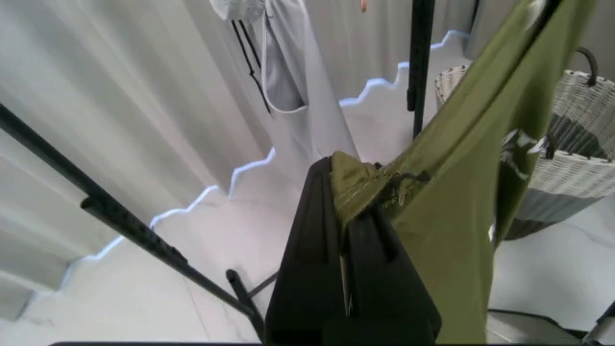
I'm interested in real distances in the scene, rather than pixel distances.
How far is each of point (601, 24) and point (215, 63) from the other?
1411mm

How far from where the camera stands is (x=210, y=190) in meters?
1.40

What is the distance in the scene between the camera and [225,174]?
1.38 m

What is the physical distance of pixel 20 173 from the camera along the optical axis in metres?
0.93

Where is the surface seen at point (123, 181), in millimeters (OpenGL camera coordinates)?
(-680, -28, -1148)

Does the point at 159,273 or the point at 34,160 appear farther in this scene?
the point at 159,273

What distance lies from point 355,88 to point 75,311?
59.86 inches

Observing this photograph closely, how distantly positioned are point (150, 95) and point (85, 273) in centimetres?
82.6

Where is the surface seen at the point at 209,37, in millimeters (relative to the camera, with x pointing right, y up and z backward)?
(-319, 448, -1014)

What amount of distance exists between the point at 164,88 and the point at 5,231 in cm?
70.6

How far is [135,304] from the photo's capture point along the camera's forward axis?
3.771 ft

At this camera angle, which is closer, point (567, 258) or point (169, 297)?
point (567, 258)

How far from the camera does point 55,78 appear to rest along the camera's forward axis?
0.85 m

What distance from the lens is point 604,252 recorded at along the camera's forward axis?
3.065 ft

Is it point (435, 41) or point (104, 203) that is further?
point (435, 41)

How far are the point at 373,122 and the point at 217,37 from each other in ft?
2.56

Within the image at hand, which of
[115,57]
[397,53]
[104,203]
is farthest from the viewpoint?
[397,53]

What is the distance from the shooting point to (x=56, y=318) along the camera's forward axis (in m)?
1.18

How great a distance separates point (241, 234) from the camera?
1.24 m

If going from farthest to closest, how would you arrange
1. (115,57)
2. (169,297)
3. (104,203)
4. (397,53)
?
(397,53)
(169,297)
(115,57)
(104,203)

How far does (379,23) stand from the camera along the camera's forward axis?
1381 mm

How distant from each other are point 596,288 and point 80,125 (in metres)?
1.61

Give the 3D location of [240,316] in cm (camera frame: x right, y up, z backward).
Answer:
(-22.2, -48.5, -104.9)
